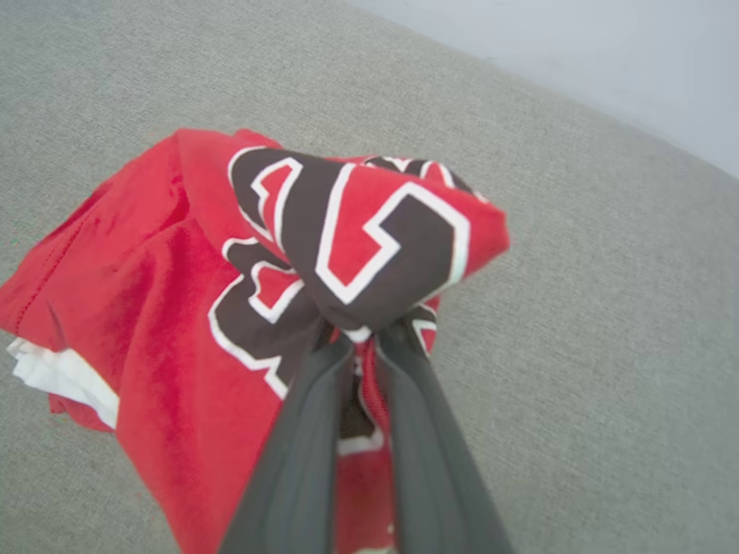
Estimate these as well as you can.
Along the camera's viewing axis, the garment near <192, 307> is 12.8 centimetres out.
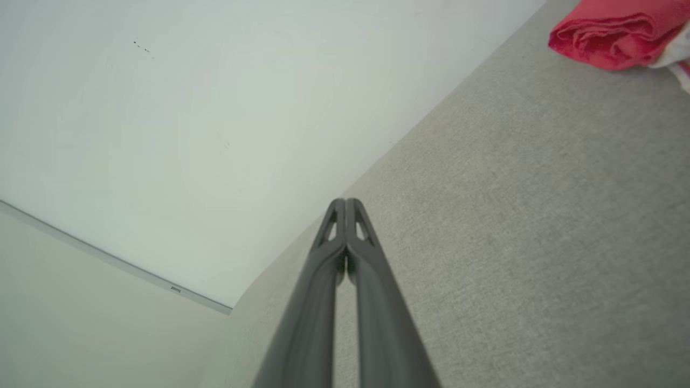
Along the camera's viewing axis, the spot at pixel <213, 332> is 104.8 centimetres out.
